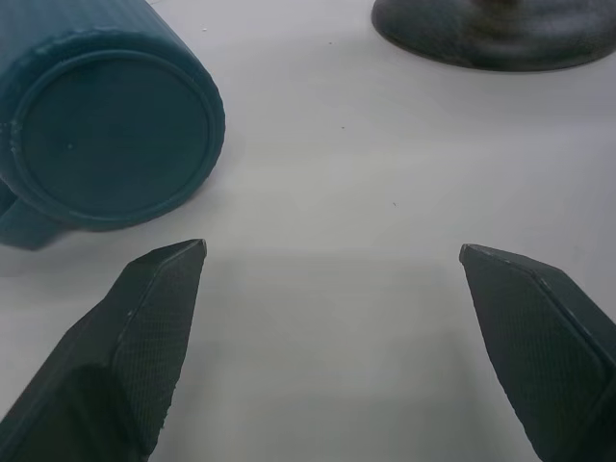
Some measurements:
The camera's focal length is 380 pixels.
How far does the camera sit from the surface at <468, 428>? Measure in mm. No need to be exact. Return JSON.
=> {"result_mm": 84}
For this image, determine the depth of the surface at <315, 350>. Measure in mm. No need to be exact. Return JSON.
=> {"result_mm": 107}
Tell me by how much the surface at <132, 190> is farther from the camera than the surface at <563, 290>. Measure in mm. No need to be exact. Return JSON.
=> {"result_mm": 52}
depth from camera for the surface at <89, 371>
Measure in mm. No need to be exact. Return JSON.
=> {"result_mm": 56}
